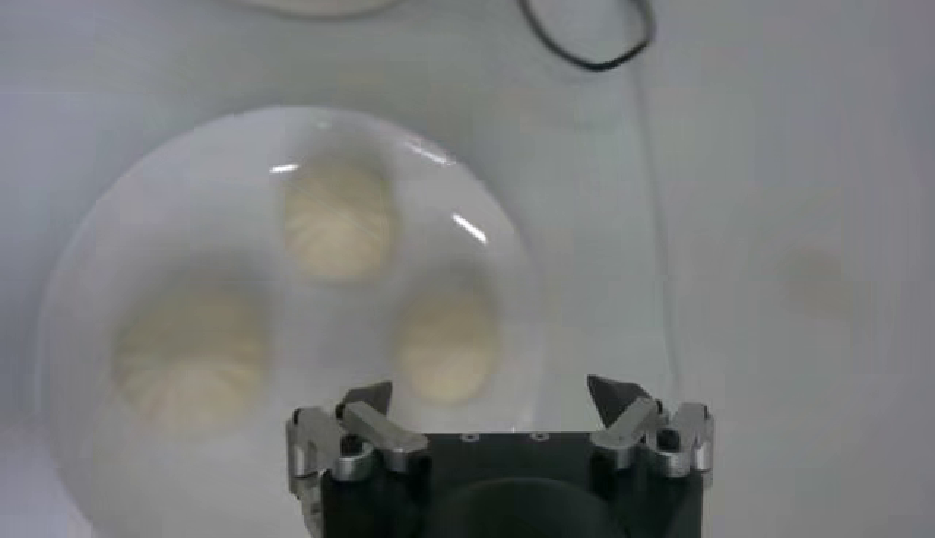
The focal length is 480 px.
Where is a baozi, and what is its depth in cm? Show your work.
Position in the image: (338, 220)
Edges: (340, 155), (340, 281)
Size in pixels = 281 - 155 = 126 px
True size ~ 8.8 cm
Depth = focal length * true size / size in pixels = 480 * 8.8 / 126 = 33.5 cm
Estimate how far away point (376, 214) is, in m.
0.349
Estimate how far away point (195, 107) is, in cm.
31.6
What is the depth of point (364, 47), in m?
0.370
